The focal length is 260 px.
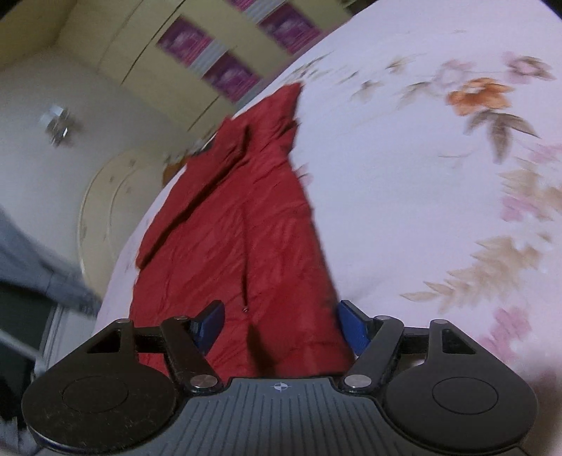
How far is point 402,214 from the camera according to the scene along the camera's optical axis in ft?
0.56

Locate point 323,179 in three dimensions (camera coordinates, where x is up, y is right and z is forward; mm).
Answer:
(66, 39, 254)

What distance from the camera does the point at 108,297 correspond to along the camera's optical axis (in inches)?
36.13

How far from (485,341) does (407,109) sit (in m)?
0.21

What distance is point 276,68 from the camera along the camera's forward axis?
206.3 centimetres

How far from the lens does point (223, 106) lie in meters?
2.35

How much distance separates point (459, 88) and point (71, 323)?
1705mm

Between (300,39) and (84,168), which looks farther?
(300,39)

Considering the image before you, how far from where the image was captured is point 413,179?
174mm

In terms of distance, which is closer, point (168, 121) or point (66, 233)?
point (66, 233)

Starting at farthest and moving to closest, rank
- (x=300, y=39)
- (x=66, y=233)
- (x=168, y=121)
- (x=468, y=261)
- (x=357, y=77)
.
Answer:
(x=168, y=121), (x=300, y=39), (x=66, y=233), (x=357, y=77), (x=468, y=261)

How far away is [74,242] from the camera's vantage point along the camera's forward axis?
4.060 feet

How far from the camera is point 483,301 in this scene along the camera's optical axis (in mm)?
106

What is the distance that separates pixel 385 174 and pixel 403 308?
0.11m

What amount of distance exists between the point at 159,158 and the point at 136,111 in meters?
0.65

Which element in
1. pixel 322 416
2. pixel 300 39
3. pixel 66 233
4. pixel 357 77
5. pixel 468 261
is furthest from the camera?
pixel 300 39

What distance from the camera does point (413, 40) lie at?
259mm

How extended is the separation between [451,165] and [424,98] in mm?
100

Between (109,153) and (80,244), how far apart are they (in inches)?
34.30

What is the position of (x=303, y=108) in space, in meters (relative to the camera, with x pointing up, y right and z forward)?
(0.225, 0.031, 0.387)

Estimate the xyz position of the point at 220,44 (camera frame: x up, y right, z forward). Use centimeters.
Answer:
(184.5, -58.8, 183.4)

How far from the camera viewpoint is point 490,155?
130mm

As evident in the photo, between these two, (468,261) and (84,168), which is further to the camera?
(84,168)
